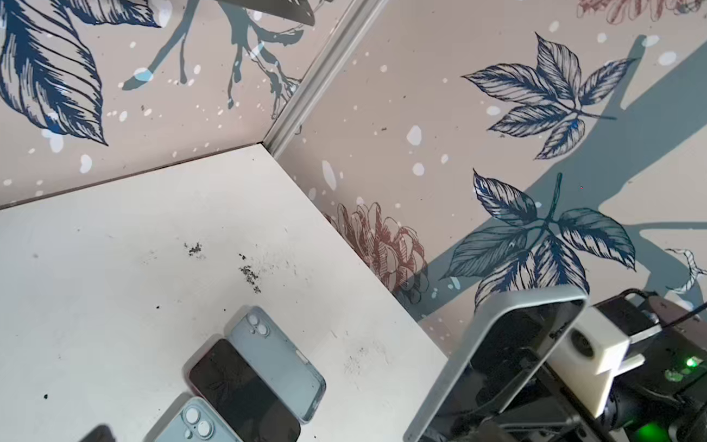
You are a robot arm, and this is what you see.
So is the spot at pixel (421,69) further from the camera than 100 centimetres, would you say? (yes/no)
No.
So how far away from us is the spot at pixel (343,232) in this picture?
86.6 centimetres.
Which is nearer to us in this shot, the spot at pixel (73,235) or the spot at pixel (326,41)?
The spot at pixel (73,235).
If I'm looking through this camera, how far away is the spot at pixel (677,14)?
57.1 centimetres.
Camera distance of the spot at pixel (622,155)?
63.5 centimetres.
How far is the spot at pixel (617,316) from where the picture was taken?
27.7 centimetres.
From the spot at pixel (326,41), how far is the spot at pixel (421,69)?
18.8 centimetres.
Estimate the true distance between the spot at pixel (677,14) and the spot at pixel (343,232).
60.7 centimetres.
